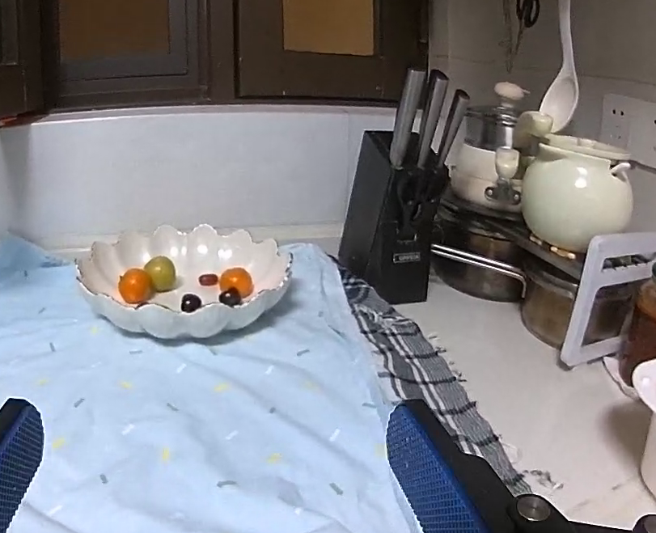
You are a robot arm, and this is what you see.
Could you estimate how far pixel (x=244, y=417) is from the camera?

about 45 centimeters

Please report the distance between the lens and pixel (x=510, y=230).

about 66 centimeters

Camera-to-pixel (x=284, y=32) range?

about 77 centimeters

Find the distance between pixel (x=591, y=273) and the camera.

about 51 centimeters

